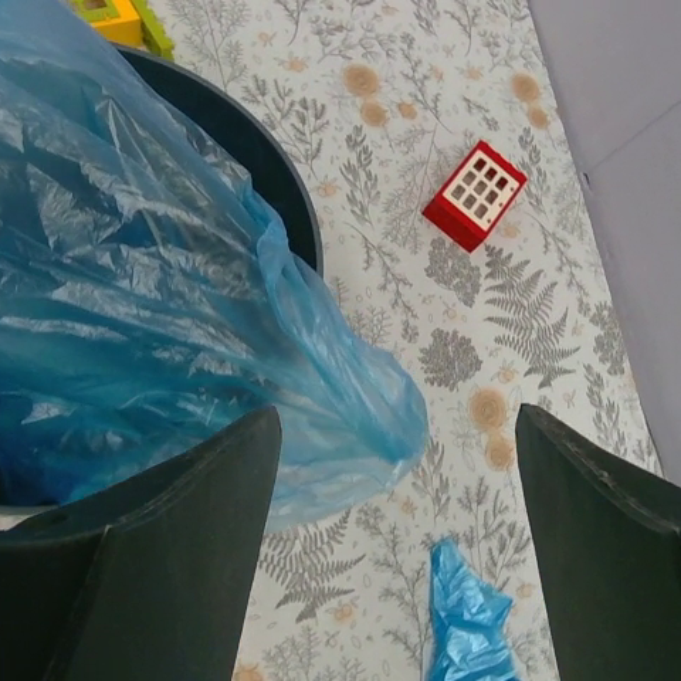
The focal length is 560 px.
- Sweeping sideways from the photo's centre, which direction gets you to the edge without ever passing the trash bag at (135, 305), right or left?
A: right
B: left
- A
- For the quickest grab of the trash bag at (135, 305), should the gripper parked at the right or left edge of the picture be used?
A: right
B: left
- B
